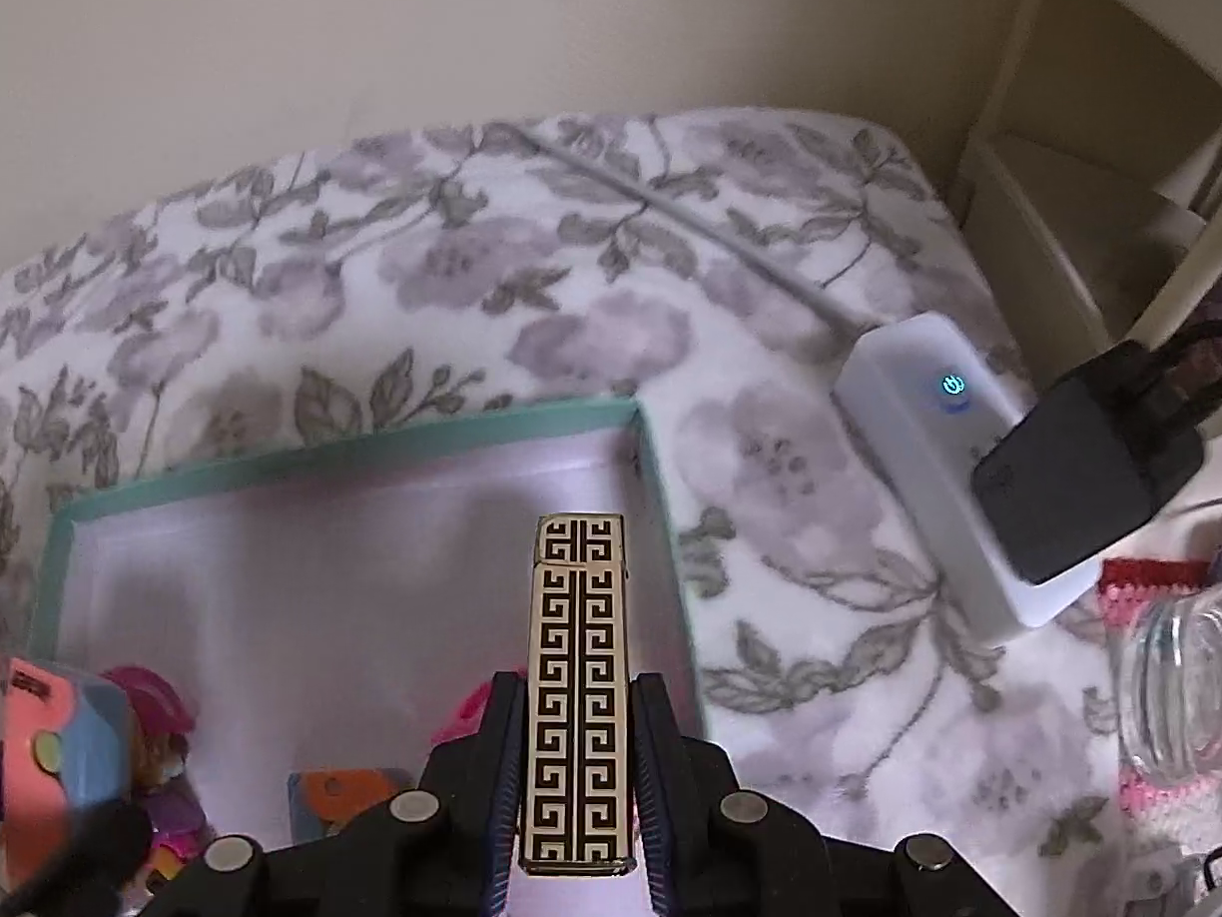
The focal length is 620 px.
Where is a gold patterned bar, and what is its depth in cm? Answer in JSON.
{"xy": [578, 765], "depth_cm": 10.7}
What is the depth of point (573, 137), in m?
0.283
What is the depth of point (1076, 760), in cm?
15.2
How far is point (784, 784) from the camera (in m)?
0.163
